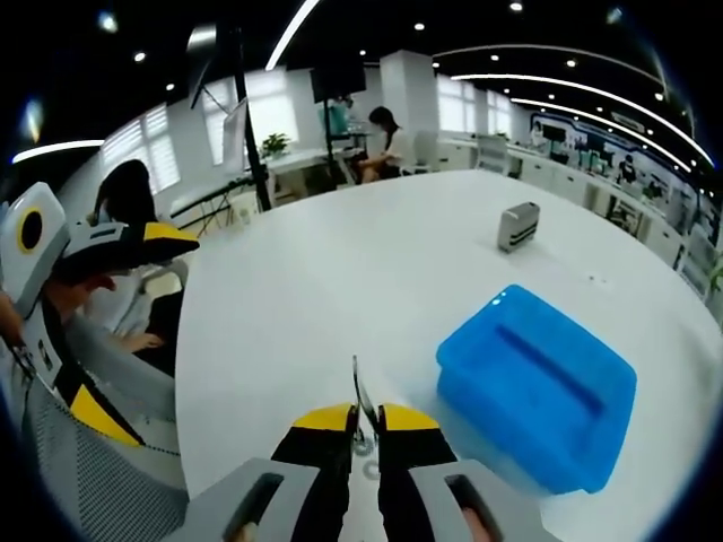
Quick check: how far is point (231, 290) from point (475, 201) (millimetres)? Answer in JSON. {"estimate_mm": 584}
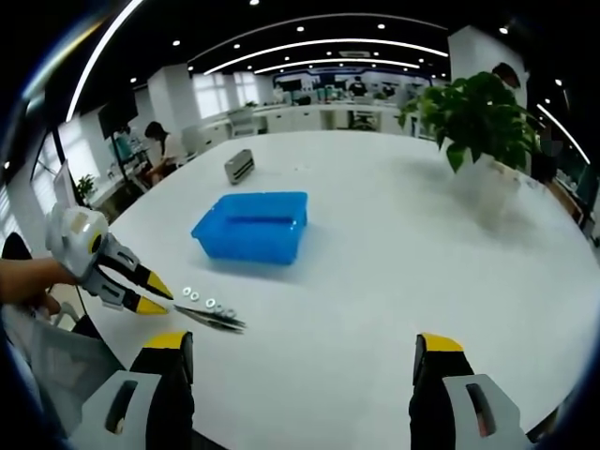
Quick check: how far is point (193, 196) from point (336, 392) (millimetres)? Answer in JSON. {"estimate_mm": 575}
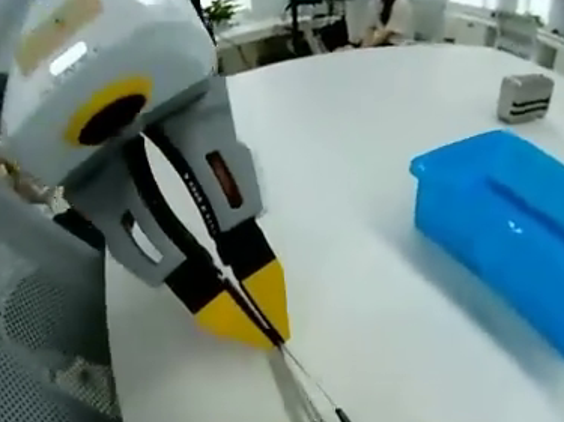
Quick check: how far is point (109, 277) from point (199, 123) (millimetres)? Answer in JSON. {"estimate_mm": 195}
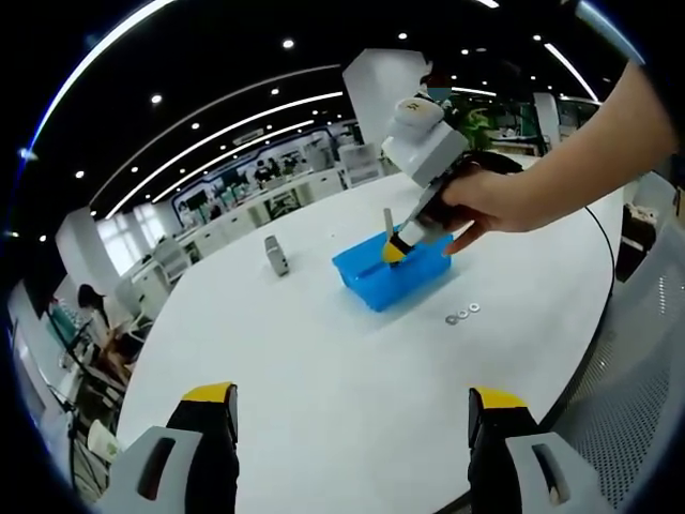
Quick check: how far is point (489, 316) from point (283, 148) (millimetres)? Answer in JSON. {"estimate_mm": 5539}
